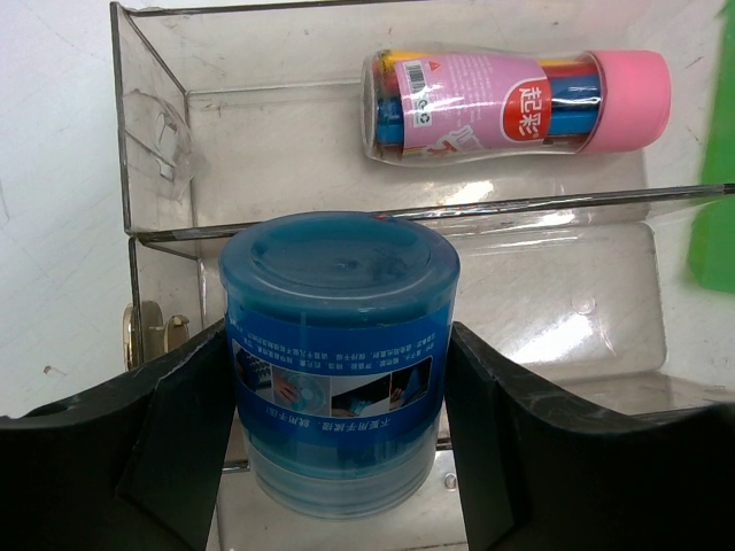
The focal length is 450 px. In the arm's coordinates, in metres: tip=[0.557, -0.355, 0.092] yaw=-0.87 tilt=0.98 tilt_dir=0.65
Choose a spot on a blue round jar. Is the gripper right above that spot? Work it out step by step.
Blue round jar: pixel (339, 344)
Going straight down, the gripper lands at: (342, 330)
Offset right in the picture ≈ -0.001 m
Offset up in the picture ≈ -0.002 m
Picture right, in the arm's axes = (cos(yaw), sin(yaw)) = (cos(-0.87), sin(-0.87)) = (0.645, -0.764)
Picture up, in the arm's axes = (-sin(yaw), cos(yaw)) = (0.764, 0.645)
Move = offset right · picture right + offset up · picture up = -0.001 · (0.645, -0.764) + (-0.002) · (0.764, 0.645) = (-0.002, -0.001) m
Target = tip + move = (0.557, -0.355) + (-0.002, -0.001) = (0.555, -0.356) m
Length of the move = √((-0.002)² + (-0.001)²) = 0.002 m
Lined up (within 0.02 m)? 0.002 < 0.02, so yes
